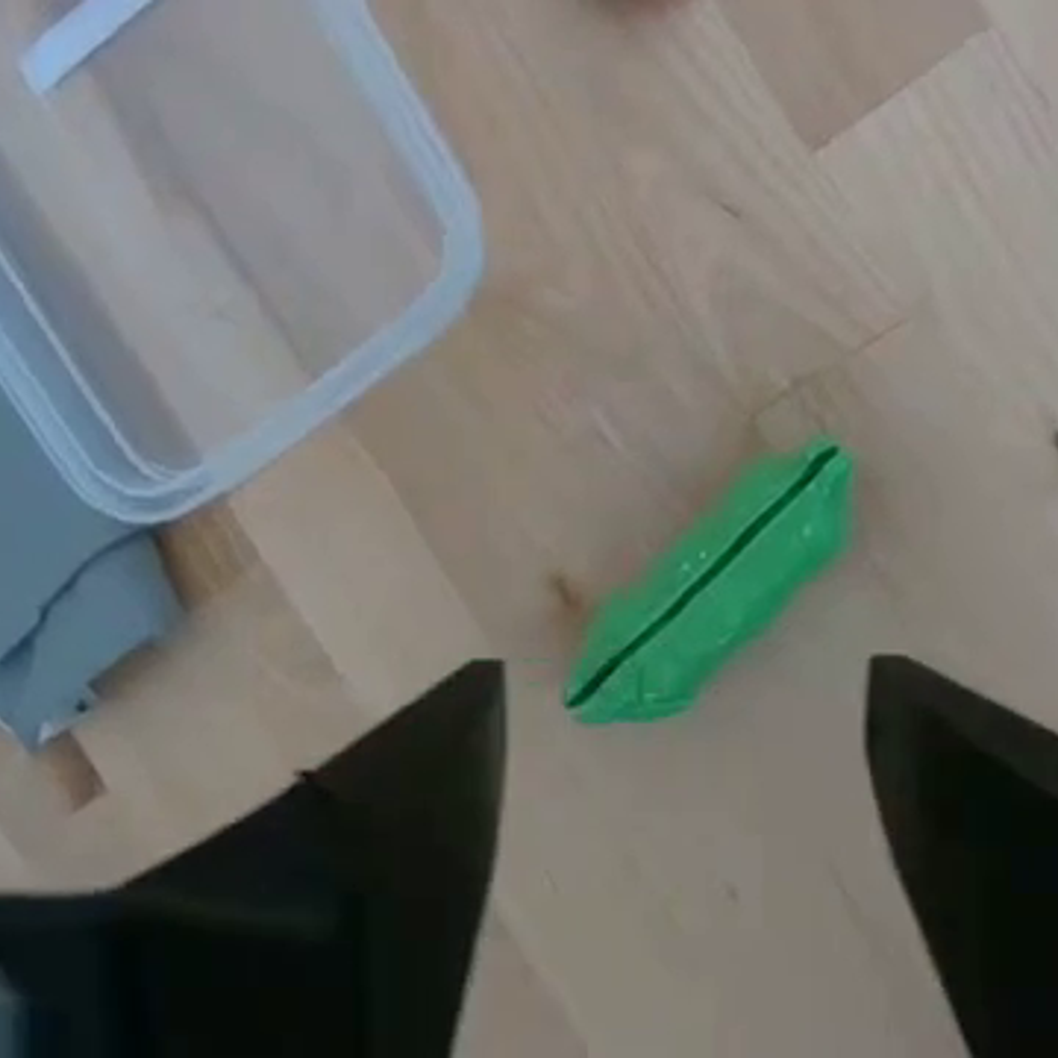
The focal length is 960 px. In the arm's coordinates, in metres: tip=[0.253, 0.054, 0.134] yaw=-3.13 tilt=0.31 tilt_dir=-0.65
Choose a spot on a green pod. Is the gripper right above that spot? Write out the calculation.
Green pod: at (683, 618)
Spot straight below the gripper: (763, 533)
Error right in the image ≈ -0.018 m
Error up in the image ≈ -0.022 m
Image right, in the arm's axes = (cos(yaw), sin(yaw)) = (cos(-3.13), sin(-3.13)) = (-1.000, -0.012)
Image up, in the arm's axes = (-sin(yaw), cos(yaw)) = (0.012, -1.000)
Move = error right · image right + error up · image up = -0.018 · (-1.000, -0.012) + (-0.022) · (0.012, -1.000) = (0.018, 0.022) m
Target = tip + move = (0.253, 0.054) + (0.018, 0.022) = (0.271, 0.076) m
Distance to move = √(0.018² + 0.022²) = 0.028 m
Lined up (within 0.02 m)? 0.028 ≥ 0.02, so no
